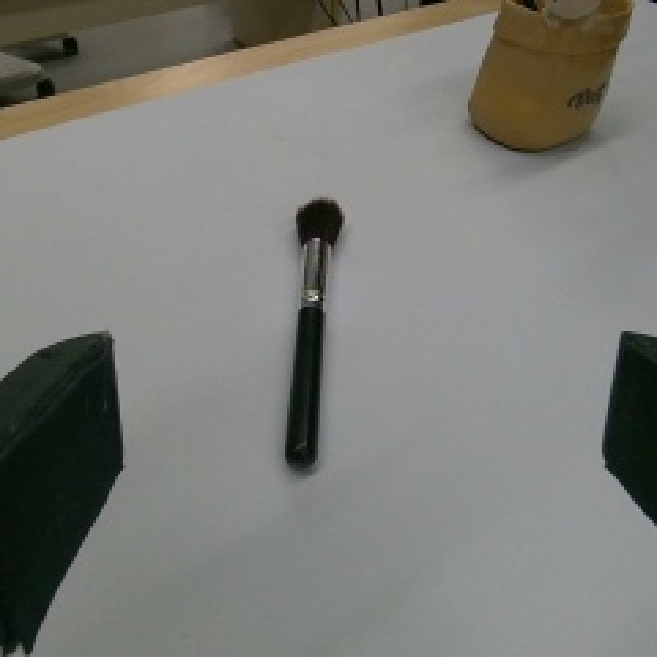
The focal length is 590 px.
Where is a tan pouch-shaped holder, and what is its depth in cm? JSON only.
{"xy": [546, 75], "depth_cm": 33.6}
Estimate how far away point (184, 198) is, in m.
0.33
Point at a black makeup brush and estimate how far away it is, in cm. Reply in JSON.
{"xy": [318, 217], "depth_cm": 29.3}
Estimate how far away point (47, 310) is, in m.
0.27
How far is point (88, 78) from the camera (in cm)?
184.0
